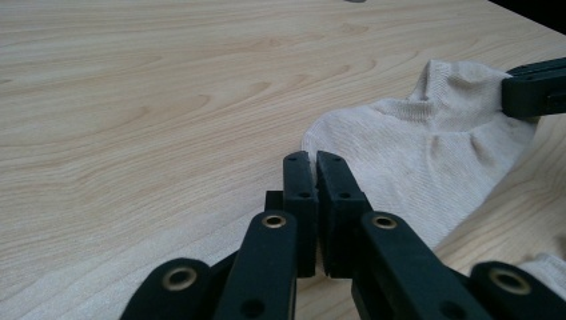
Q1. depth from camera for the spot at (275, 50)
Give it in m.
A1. Around 0.270 meters

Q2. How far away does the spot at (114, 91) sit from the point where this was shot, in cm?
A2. Around 20.2 centimeters

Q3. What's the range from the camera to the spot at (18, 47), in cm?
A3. Around 22.0 centimeters

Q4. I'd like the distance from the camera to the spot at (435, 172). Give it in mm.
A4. Around 139 millimeters

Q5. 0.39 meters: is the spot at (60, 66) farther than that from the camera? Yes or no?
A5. No

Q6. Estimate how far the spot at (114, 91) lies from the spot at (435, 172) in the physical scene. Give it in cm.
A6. Around 20.9 centimeters

